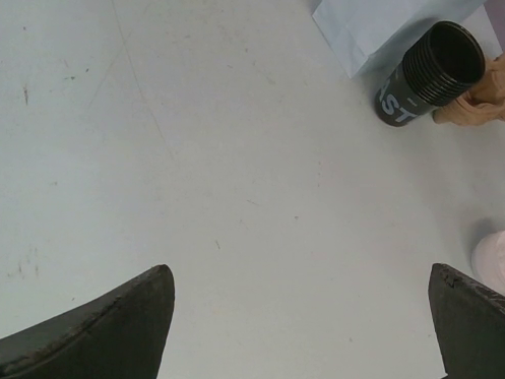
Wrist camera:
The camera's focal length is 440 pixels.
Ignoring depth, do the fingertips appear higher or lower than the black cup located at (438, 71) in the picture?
Lower
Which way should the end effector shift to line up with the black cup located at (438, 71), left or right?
Right
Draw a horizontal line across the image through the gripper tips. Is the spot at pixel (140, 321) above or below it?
Below
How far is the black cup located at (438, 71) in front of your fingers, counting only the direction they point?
Approx. 38.6 centimeters
